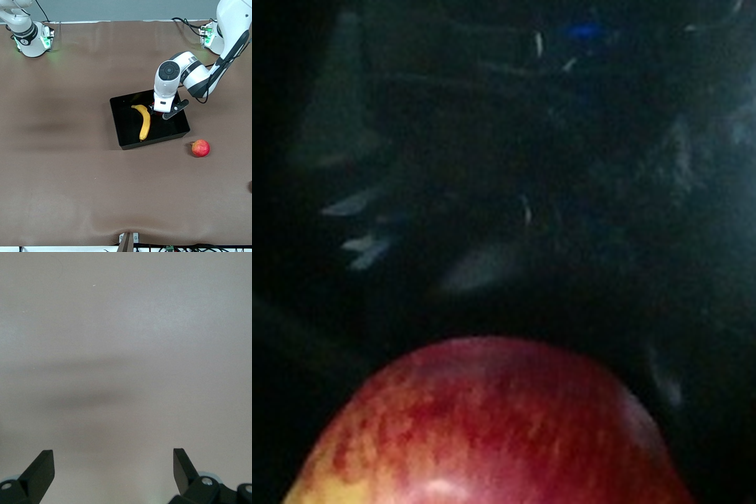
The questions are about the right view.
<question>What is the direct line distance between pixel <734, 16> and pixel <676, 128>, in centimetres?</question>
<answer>It's about 2.2 centimetres.</answer>
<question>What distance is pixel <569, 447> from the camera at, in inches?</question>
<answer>I'd say 5.6 inches.</answer>
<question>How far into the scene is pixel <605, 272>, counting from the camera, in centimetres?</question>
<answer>Somewhere near 18.5 centimetres.</answer>
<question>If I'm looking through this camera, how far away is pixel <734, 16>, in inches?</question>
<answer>It's about 6.7 inches away.</answer>
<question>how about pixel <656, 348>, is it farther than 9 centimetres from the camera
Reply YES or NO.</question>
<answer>YES</answer>
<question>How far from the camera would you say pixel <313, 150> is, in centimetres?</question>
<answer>I'd say 18.7 centimetres.</answer>
